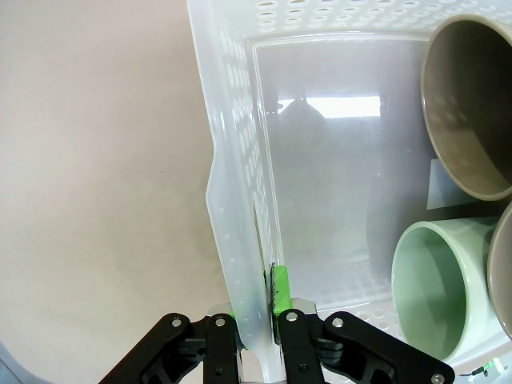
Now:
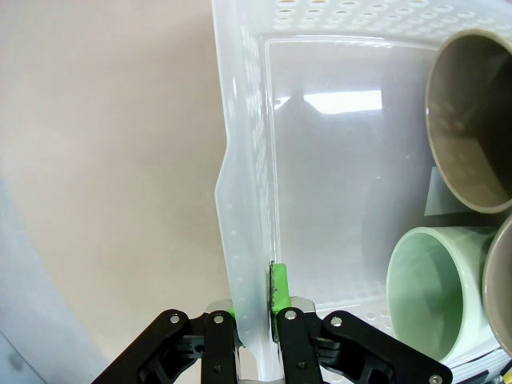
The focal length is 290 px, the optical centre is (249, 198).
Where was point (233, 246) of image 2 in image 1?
moved
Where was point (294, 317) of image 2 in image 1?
on the gripper
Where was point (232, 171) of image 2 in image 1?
moved
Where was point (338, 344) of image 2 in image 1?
on the gripper
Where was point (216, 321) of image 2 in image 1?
on the gripper
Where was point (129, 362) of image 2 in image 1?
on the gripper
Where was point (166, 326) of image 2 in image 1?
on the gripper
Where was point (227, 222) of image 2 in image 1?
moved
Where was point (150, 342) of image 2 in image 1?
on the gripper
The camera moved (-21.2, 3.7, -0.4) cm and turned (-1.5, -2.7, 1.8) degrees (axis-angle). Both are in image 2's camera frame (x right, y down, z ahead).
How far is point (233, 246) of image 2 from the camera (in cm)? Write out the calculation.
Same point in image 1: it moved, so can't triangulate
Depth ≈ 10.2 cm
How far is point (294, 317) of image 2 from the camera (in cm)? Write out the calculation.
Same point in image 1: it moves with the camera, so can't triangulate
Depth ≈ 10.2 cm
